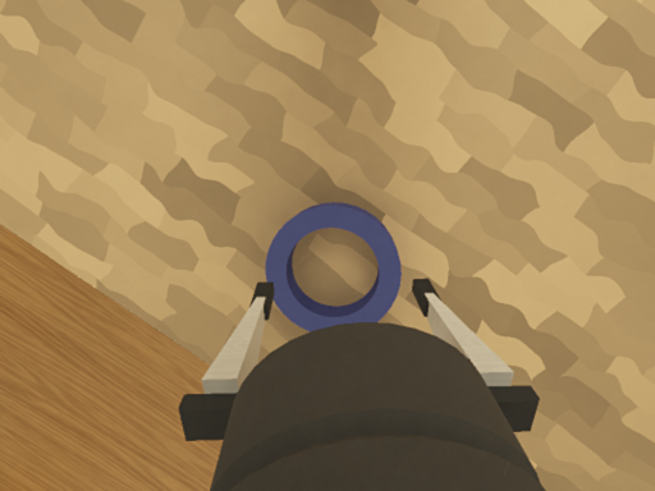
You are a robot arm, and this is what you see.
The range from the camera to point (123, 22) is 29.3 centimeters.
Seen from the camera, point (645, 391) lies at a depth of 31.6 centimeters.
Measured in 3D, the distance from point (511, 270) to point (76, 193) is 38.7 centimeters.
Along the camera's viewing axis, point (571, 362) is 31.7 centimeters out.
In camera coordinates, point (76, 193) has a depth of 33.1 centimeters.
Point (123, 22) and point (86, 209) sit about 16.1 centimeters from each other.
